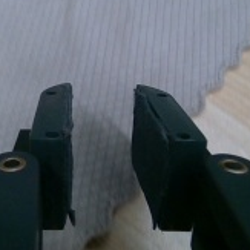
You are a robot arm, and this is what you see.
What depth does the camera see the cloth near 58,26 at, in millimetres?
133 mm

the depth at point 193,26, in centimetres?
14.4 cm

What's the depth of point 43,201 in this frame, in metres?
0.073 m

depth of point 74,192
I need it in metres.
0.106 m

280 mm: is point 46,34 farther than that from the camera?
no

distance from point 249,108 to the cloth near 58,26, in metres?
0.080 m

